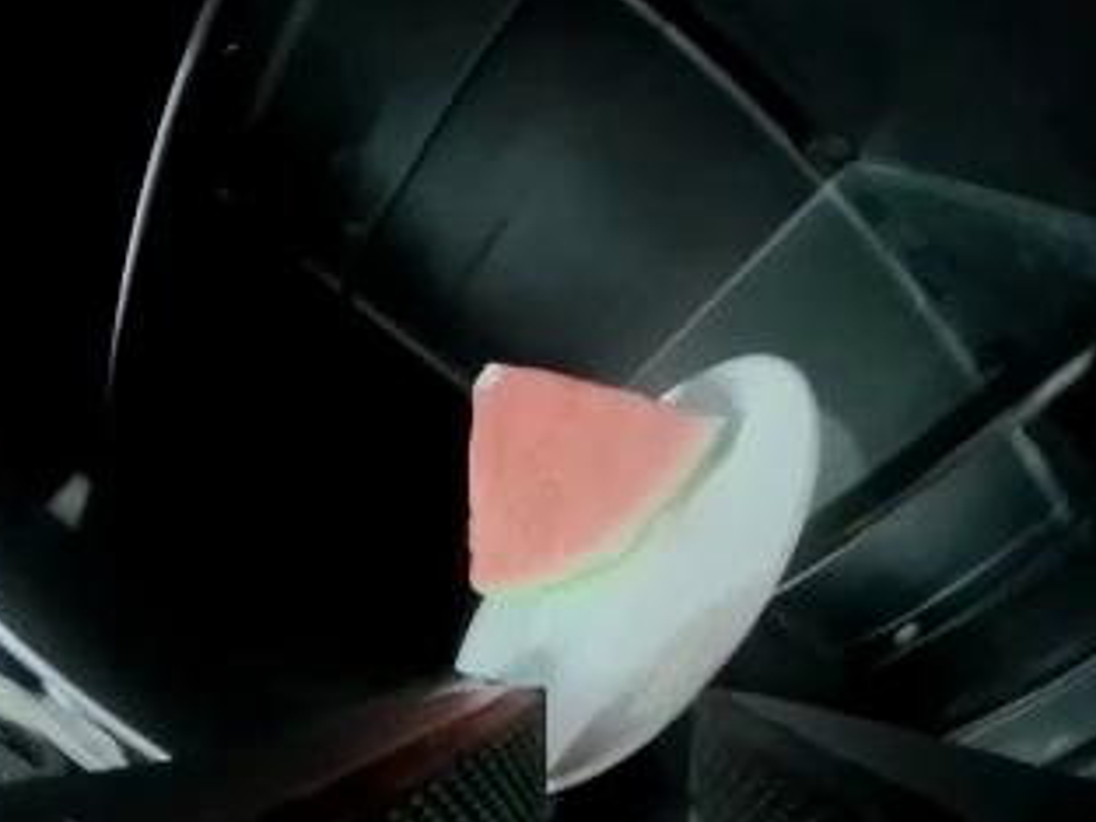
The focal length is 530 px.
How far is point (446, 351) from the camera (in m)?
0.38
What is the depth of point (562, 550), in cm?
14.9
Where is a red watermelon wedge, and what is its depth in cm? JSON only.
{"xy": [569, 470], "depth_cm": 14.9}
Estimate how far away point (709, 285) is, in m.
0.35
